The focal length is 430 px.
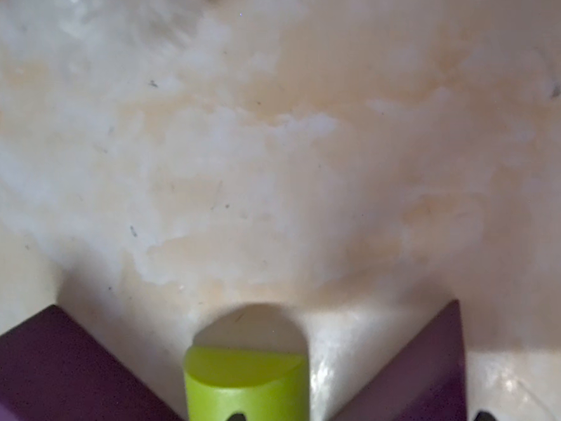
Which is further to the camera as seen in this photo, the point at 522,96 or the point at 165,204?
the point at 165,204

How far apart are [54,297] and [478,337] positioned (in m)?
0.127

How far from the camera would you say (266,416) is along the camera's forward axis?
11.3 cm

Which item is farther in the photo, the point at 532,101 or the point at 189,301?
the point at 189,301

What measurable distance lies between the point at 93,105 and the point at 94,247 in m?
0.038

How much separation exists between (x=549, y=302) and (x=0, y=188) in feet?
0.517

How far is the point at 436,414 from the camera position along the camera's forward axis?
86 mm

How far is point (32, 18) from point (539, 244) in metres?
0.117

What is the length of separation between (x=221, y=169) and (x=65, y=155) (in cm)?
4.6

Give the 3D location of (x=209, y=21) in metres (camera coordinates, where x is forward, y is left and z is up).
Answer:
(0.110, 0.017, 0.044)

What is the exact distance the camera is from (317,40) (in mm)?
104

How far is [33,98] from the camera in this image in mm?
130

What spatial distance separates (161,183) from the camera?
12.5 centimetres

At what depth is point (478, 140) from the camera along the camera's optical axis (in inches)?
3.85

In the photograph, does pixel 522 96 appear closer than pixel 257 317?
Yes

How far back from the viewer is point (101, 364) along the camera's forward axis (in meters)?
0.138

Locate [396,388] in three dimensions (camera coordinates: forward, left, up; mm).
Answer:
(101, -29, -40)

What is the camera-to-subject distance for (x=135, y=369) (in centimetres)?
14.1

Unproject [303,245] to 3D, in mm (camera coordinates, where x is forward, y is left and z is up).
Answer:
(118, -7, -9)

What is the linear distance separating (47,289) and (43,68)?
0.200ft

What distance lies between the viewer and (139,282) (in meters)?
0.135
